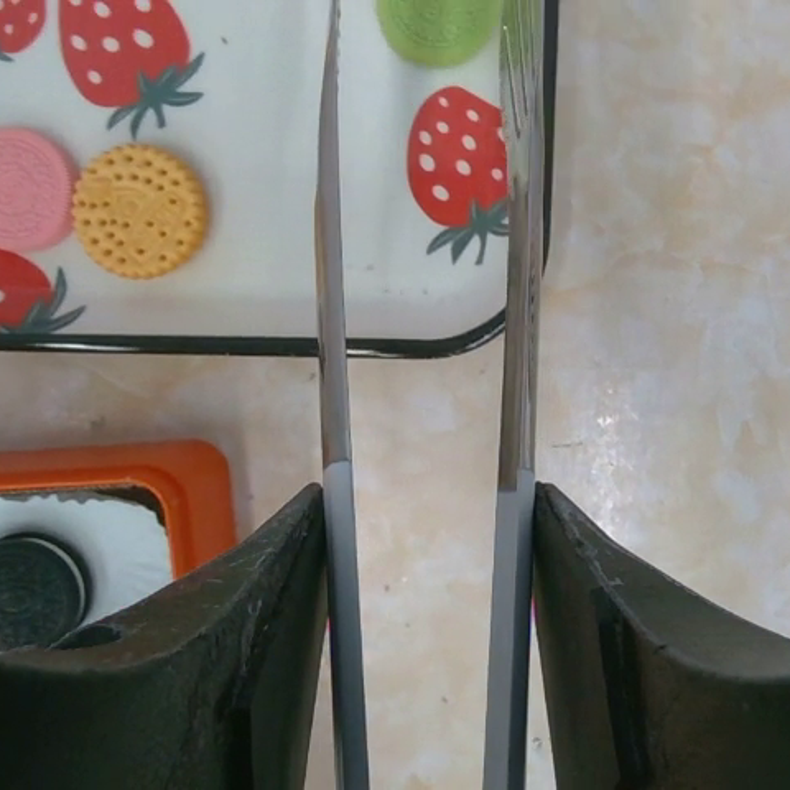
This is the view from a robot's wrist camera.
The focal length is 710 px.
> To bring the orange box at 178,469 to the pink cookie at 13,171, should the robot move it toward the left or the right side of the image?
left
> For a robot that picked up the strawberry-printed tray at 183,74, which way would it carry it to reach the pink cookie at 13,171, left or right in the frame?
left
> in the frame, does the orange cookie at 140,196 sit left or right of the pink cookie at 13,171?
right
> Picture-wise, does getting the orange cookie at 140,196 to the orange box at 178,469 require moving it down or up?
down
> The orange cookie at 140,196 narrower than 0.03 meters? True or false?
false
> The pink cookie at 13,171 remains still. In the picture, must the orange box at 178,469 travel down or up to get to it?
up
